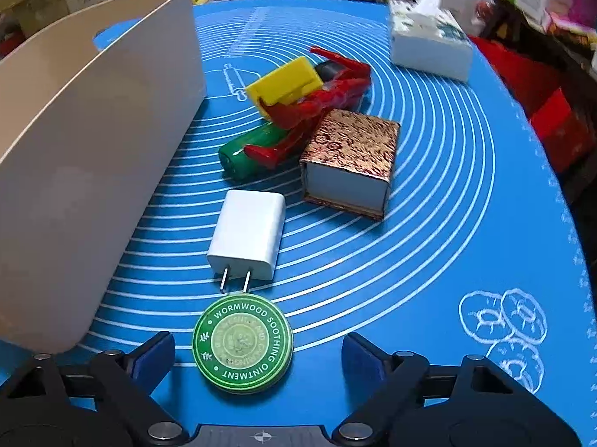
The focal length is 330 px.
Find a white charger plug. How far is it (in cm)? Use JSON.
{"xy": [249, 232], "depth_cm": 17.2}
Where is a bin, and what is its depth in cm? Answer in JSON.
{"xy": [61, 166], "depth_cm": 11.9}
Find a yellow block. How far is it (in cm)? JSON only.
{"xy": [284, 82], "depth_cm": 16.3}
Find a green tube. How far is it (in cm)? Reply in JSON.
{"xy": [236, 160], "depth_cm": 20.1}
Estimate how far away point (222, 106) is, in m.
0.266
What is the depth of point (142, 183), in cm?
19.5
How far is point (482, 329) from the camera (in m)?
0.151
